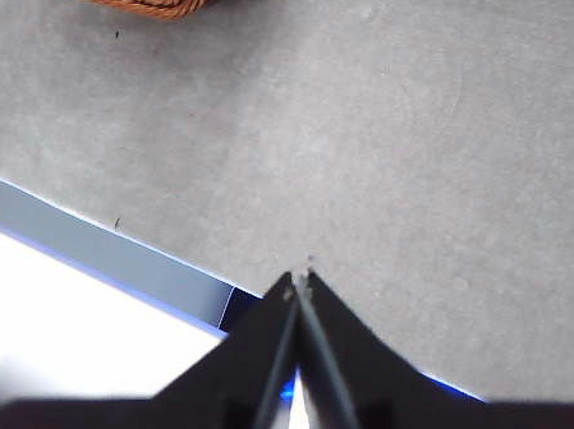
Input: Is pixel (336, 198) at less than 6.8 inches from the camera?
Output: Nope.
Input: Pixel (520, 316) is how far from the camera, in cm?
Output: 34.5 centimeters.
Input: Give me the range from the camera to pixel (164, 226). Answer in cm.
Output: 44.6 centimeters.
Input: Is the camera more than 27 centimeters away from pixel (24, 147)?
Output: Yep.
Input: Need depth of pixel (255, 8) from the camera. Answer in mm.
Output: 430 millimeters.
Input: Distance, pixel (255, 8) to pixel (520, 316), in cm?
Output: 28.5 centimeters.
